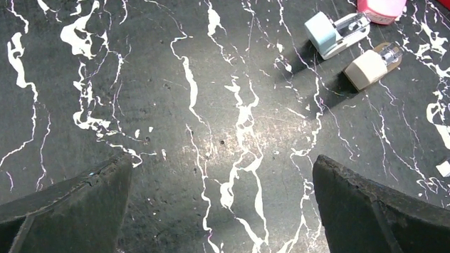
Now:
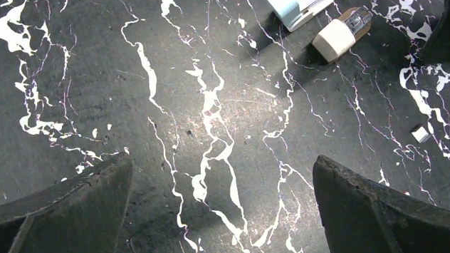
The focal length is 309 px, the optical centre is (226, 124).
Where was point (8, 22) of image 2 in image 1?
[75, 29]
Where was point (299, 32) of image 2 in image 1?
[332, 61]
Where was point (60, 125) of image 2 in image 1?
[108, 122]
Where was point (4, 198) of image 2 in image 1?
[51, 183]
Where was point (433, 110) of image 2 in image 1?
out of view
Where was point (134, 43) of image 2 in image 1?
[181, 56]
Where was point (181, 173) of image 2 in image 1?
[212, 179]
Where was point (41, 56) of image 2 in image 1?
[99, 61]
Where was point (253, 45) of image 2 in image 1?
[288, 69]
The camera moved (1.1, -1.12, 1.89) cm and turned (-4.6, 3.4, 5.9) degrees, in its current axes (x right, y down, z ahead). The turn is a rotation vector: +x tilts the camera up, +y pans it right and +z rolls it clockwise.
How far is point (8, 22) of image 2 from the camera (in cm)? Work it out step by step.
Match in image 1: (75, 29)
Lens distortion: small
With the camera's turn undone = (75, 29) rotated by (4.6, -3.4, -5.9) degrees = (36, 16)
Parallax in x = 36 - 8 = 28 px
Pixels from centre = 36 - 226 = -190 px
Depth = (focal length * move right - pixels from centre * move ahead) / parallax = (309 * 1.1 - (-190) * 1.89) / 28 = (339.9 - (-359.1)) / 28 = 699 / 28 = 25.0 cm
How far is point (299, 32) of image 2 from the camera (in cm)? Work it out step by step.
Match in image 1: (332, 61)
Lens distortion: small
With the camera's turn undone = (332, 61) rotated by (4.6, -3.4, -5.9) degrees = (306, 26)
Parallax in x = 306 - 299 = 7 px, too small to triangulate
Depth ≈ 27.9 cm
